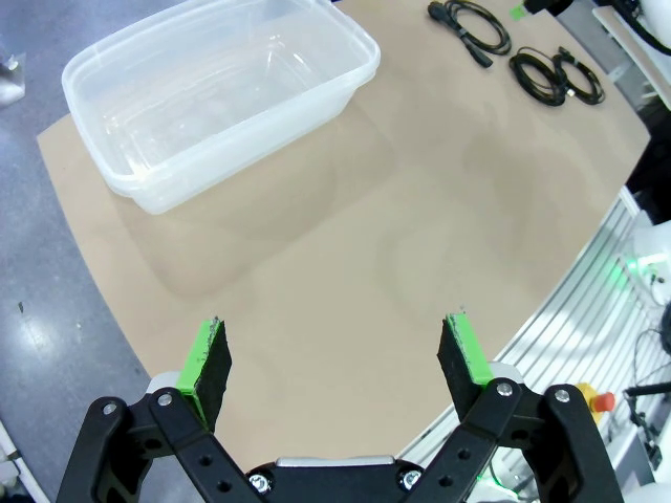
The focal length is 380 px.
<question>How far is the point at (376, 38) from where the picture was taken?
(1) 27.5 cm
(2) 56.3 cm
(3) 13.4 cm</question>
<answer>2</answer>
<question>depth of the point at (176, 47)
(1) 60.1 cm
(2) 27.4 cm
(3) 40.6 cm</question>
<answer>3</answer>
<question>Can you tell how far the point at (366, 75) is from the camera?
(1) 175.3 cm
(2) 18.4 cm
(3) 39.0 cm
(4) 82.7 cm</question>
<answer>3</answer>
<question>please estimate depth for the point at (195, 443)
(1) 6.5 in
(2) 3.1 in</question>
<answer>2</answer>
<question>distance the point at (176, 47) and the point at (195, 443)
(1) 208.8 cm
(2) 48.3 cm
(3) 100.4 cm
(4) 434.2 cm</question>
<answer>2</answer>
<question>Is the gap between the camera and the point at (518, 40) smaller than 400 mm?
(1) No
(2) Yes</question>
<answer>1</answer>
